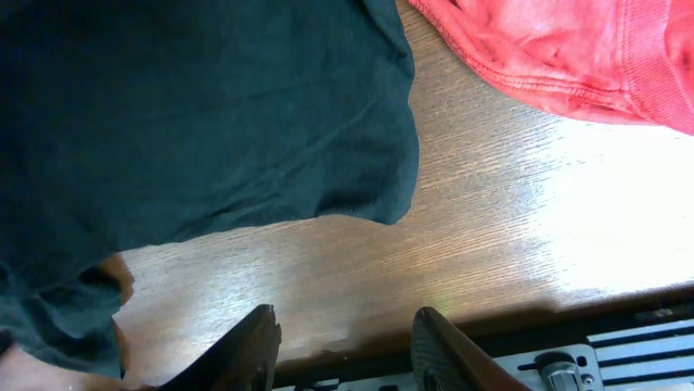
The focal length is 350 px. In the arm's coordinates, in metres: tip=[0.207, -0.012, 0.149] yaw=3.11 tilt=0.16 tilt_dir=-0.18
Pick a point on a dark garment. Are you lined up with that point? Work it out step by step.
Dark garment: at (206, 117)
Going straight down, the gripper lands at: (382, 159)
Error right in the image: about -0.125 m
Error up in the image: about 0.021 m
Image right, in the arm's axes = (cos(yaw), sin(yaw)) = (cos(3.11), sin(3.11)) = (-1.000, 0.032)
Image up, in the arm's axes = (-sin(yaw), cos(yaw)) = (-0.032, -1.000)
Move = error right * image right + error up * image up = -0.125 * (-1.000, 0.032) + 0.021 * (-0.032, -1.000) = (0.124, -0.025) m
Target = tip + move = (0.207, -0.012) + (0.124, -0.025) = (0.331, -0.037) m
Length of the move = sqrt(0.124^2 + (-0.025)^2) = 0.126 m
Lined up (within 0.02 m)? 0.126 >= 0.02, so no
